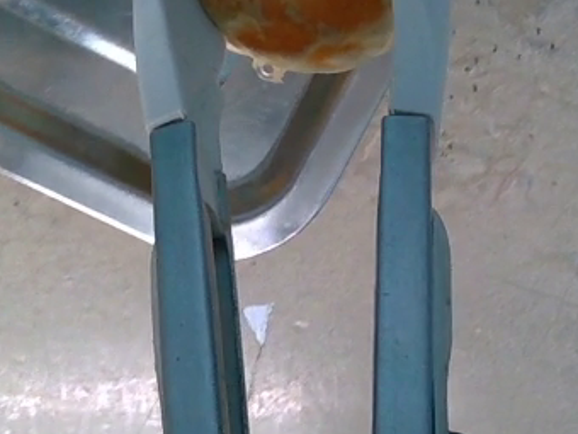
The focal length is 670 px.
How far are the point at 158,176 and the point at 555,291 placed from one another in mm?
162

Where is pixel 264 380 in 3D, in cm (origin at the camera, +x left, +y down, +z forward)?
(0.8, 5.4, 22.0)

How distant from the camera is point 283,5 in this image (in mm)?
122

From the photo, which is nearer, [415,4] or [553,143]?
[415,4]

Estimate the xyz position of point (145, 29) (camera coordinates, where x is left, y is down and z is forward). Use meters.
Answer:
(0.022, -0.029, 0.104)

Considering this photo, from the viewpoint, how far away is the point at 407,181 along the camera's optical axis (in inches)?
3.44

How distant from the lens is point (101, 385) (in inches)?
8.66

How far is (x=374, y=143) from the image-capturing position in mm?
202

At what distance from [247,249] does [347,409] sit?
6.8 cm

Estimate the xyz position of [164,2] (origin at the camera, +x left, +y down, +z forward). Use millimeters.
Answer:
(20, -34, 106)

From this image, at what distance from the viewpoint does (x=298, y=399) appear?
22.2cm

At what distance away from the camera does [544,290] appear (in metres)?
0.213

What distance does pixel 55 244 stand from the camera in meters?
0.208

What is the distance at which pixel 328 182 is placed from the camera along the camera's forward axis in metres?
0.202

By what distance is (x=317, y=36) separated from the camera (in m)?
0.124

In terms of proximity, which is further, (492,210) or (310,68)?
(492,210)

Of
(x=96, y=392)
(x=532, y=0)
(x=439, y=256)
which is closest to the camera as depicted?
(x=439, y=256)

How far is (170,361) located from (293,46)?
67mm

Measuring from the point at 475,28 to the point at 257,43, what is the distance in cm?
9.3

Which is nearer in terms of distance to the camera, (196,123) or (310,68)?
(196,123)

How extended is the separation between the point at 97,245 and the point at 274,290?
57 millimetres

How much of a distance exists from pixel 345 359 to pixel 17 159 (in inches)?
4.70

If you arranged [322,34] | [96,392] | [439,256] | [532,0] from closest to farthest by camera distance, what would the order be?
[439,256]
[322,34]
[532,0]
[96,392]
